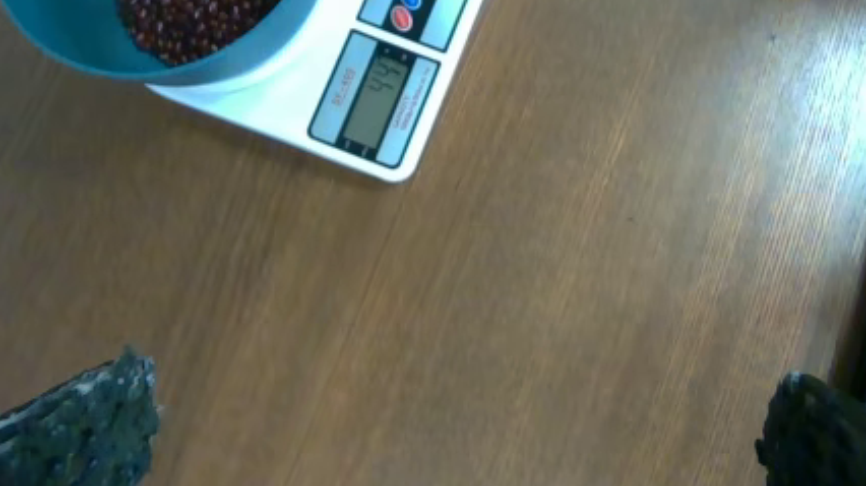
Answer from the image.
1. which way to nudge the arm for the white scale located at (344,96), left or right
left
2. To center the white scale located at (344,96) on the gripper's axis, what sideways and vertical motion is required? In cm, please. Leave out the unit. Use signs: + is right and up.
(-7.2, -5.5)
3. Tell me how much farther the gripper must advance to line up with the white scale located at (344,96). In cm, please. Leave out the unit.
28.4
